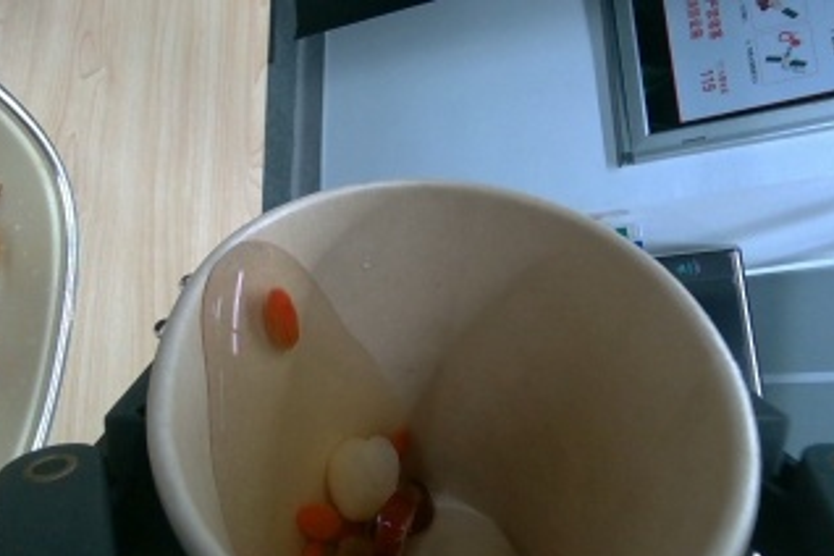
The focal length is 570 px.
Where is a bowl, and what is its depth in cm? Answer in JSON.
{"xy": [507, 339], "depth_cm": 11.3}
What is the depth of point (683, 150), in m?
1.307
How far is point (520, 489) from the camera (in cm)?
12.4
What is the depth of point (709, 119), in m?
1.292
